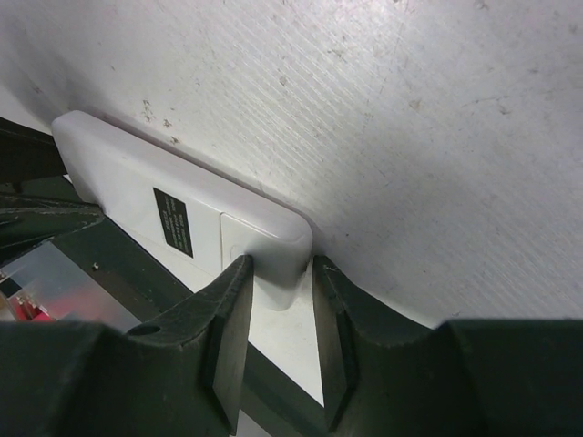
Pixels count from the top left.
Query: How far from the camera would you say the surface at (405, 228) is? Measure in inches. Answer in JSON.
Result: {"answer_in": 4.6}
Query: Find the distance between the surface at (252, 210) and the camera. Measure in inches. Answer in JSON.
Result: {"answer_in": 5.3}
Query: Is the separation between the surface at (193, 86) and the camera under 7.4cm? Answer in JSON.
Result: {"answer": false}
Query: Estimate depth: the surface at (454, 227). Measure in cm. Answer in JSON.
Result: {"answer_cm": 10.6}
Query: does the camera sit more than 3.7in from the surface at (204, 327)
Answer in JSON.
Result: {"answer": false}
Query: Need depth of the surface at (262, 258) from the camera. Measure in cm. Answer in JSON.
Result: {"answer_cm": 14.1}
